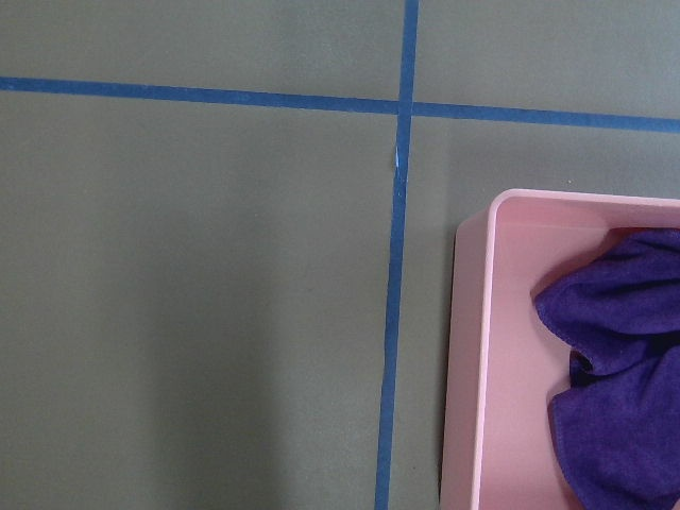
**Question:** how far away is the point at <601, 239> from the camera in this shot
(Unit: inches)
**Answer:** 14.4 inches

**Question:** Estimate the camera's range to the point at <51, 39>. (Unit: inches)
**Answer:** 14.1 inches

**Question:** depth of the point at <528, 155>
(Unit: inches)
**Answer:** 14.6 inches

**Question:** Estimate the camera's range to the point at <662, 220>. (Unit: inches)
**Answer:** 12.5 inches

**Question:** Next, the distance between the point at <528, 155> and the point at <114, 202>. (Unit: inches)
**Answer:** 12.2 inches

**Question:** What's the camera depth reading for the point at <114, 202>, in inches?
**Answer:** 14.2 inches

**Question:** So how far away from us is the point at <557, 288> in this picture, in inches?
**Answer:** 13.8 inches

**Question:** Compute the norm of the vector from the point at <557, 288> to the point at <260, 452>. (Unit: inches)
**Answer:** 9.7 inches

